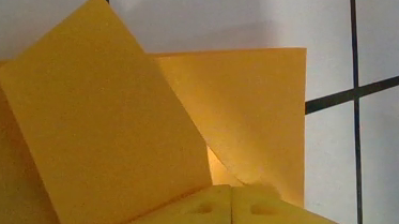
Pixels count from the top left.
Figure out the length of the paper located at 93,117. roughly 1.4 inches
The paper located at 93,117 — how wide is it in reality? roughly 1.0 inches
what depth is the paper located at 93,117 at roughly 2.7 inches
